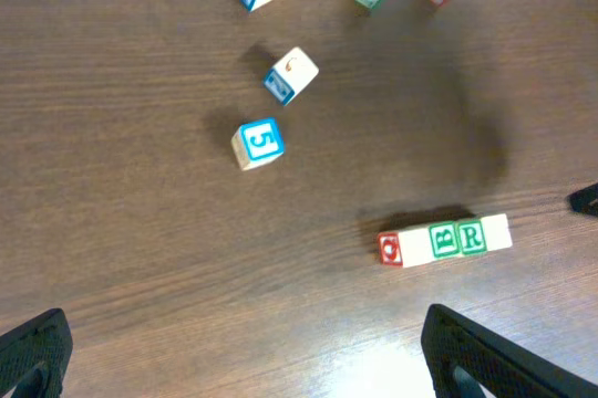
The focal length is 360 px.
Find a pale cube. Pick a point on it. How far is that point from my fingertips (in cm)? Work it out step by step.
Where the fingertips would meet: pixel (245, 326), depth ≈ 9.5 cm
Pale cube: pixel (291, 75), depth ≈ 29.9 cm
Forward = object depth − fingertip depth = 29.9 − 9.5 = 20.4 cm
Right of the fingertips ≈ 3.7 cm
Down from the fingertips ≈ -13.7 cm
Total distance = √(forward² + right² + down²) = √(20.4² + 3.7² + (-13.7)²) = 24.9 cm
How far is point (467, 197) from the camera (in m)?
0.366
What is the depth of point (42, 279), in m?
0.258
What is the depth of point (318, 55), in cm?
34.5
